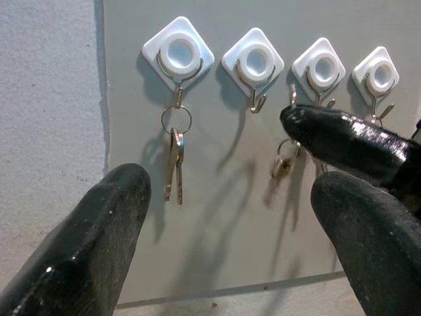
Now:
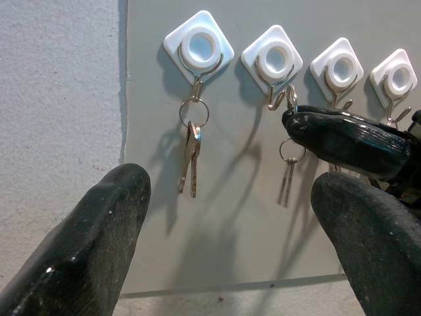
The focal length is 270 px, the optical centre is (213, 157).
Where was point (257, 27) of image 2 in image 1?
[236, 31]
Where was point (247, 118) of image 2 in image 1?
[230, 121]
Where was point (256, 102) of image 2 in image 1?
[239, 105]
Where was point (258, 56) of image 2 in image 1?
[239, 59]
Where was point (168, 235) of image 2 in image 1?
[157, 243]
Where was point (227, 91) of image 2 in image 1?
[209, 96]
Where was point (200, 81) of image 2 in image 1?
[180, 87]
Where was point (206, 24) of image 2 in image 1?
[184, 30]
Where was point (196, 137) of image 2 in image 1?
[179, 144]
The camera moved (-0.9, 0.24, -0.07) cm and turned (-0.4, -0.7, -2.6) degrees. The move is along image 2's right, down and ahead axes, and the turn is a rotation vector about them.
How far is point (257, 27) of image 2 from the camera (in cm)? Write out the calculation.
In image 1: (236, 31)
Lens distortion: small
Without the rotation = (236, 31) rotated by (0.4, 0.7, 2.6) degrees = (245, 30)
Parallax in x = 245 − 257 = -12 px
Pixels from centre = 245 − 213 = 32 px
Depth = (focal length × move right − pixels from centre × move ahead) ÷ parallax = (270 × (-0.9) − 32 × (-0.07)) ÷ (-12) = (-243 − (-2.24)) ÷ (-12) = -240.76 ÷ (-12) = 20.1 cm
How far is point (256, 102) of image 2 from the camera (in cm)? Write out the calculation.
In image 1: (239, 105)
Lens distortion: small
Without the rotation = (239, 105) rotated by (0.4, 0.7, 2.6) degrees = (245, 104)
Parallax in x = 245 − 256 = -11 px
Pixels from centre = 245 − 213 = 32 px
Depth = (focal length × move right − pixels from centre × move ahead) ÷ parallax = (270 × (-0.9) − 32 × (-0.07)) ÷ (-11) = (-243 − (-2.24)) ÷ (-11) = -240.76 ÷ (-11) = 21.9 cm
